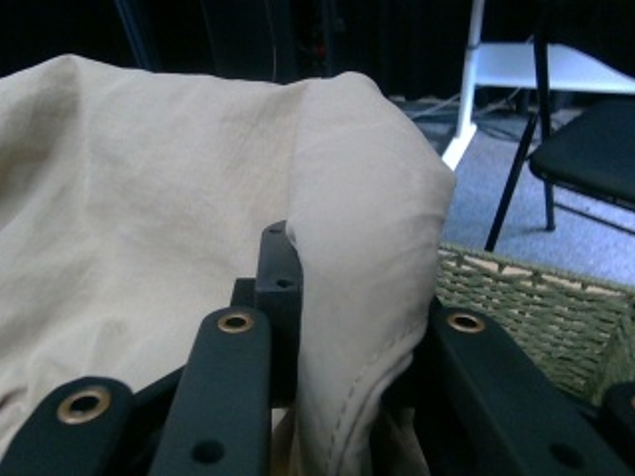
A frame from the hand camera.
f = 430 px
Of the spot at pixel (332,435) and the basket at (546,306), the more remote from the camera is the basket at (546,306).
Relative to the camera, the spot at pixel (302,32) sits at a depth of 1690 millimeters.
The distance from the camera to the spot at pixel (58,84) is 150 millimeters.
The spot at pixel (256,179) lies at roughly 138 millimeters from the camera.
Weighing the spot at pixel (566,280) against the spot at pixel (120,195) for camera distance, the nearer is the spot at pixel (120,195).
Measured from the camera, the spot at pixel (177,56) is 1851 millimeters away.
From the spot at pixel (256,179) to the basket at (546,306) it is 249 millimeters.
